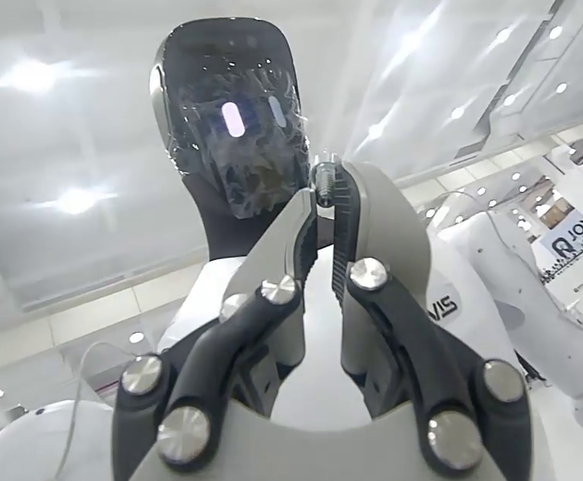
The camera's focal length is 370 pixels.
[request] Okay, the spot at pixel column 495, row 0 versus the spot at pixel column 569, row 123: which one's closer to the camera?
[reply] The spot at pixel column 495, row 0.
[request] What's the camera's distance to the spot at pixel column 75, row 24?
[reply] Maybe 3.16 m.
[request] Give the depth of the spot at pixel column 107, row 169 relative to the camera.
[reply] The camera is 4.17 m from the spot at pixel column 107, row 169.
